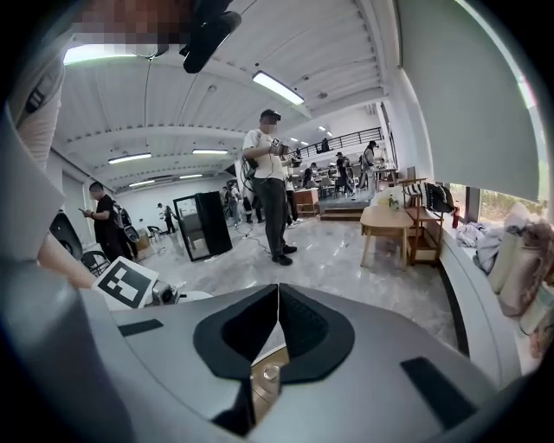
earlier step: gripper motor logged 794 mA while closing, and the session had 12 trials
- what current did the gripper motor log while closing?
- 794 mA
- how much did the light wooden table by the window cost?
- can't tell from a photo
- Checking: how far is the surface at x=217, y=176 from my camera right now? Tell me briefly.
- It's 16.6 ft away.
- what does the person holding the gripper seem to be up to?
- maybe recording gripper demos, though it's not certain
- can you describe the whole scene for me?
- it's a wide fisheye view of a big bright room with a white ceiling, strip lights and a shiny grey floor. several people are standing around, including one in a cap and light shirt near the middle, and there's a wooden table and a small rack on the right by a window with a blind. the gripper's dark jaws are at the bottom, with a black and white square marker off to the left.
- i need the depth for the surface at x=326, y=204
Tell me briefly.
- Depth: 11.8 ft.
